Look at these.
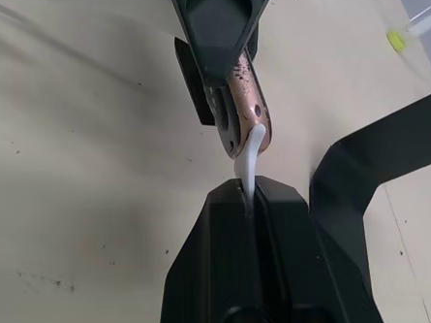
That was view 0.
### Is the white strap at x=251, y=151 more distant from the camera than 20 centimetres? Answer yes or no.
No.

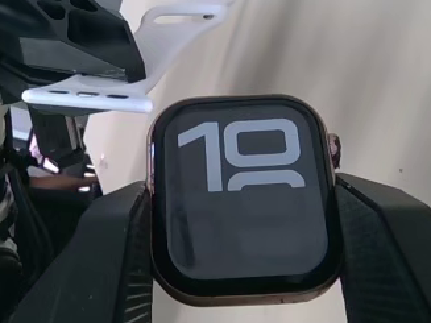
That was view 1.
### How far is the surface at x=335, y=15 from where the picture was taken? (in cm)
23.0 centimetres.

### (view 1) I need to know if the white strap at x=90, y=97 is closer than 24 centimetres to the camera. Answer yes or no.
Yes.

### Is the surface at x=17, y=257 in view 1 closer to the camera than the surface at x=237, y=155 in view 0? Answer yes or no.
No.

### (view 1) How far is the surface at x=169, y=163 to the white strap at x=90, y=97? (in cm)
3.2 centimetres.

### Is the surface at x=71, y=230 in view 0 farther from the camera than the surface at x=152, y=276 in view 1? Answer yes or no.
Yes.

